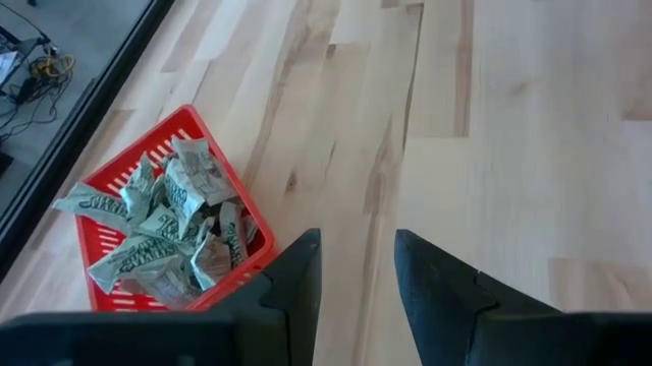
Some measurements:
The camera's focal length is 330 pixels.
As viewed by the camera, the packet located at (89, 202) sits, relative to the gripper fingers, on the left.
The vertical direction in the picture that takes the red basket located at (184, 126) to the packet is down.
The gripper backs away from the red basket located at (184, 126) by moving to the right.
